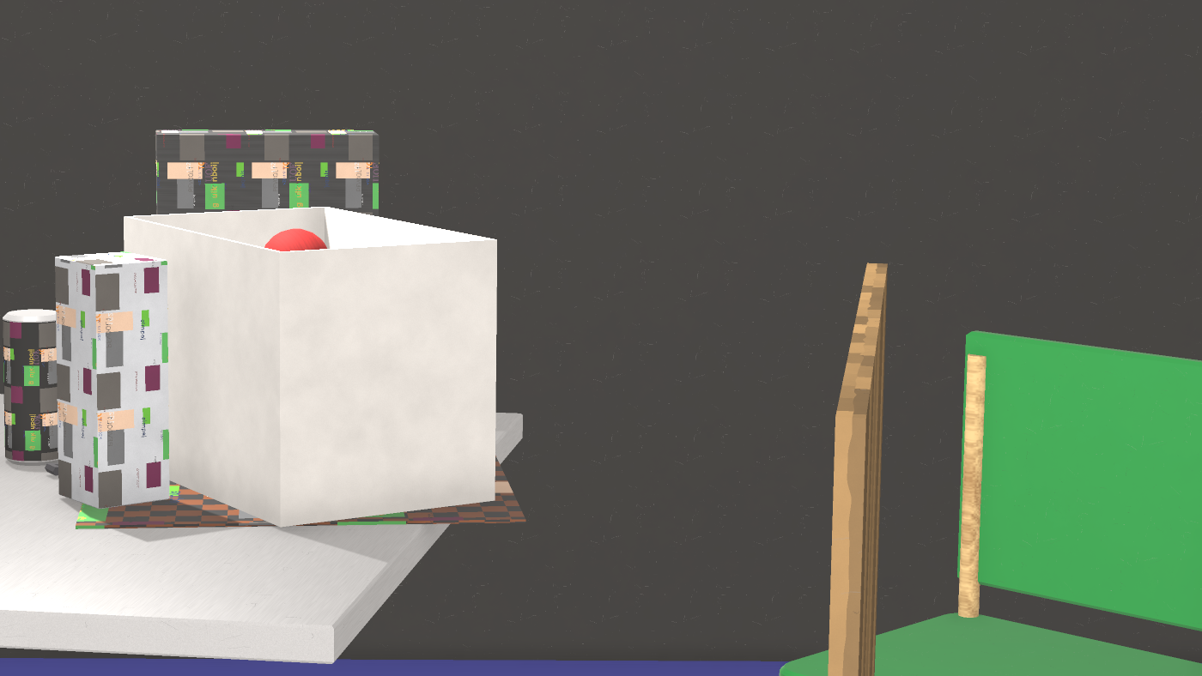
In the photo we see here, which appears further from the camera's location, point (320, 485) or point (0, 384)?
point (0, 384)

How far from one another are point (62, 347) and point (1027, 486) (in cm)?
167.0

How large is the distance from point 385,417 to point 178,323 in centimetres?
21.9

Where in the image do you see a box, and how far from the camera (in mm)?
(112, 378), 2107 mm

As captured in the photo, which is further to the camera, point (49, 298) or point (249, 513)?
point (49, 298)

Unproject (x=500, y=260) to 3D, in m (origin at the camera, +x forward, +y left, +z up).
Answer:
(4.850, 0.187, 0.145)

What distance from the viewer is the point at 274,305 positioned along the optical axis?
2.041m

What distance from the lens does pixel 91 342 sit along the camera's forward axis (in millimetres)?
2100

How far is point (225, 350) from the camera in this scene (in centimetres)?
212.1

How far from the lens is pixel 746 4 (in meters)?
4.796

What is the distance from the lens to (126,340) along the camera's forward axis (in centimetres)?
211.1

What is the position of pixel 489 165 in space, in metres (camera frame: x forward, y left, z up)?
(4.823, 0.207, 0.320)

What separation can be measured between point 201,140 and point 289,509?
494mm

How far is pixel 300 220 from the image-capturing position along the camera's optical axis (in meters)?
2.366

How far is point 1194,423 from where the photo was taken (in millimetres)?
3271

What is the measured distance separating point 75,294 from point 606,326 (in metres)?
2.797

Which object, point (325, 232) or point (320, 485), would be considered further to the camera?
point (325, 232)

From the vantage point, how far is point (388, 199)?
482.5cm
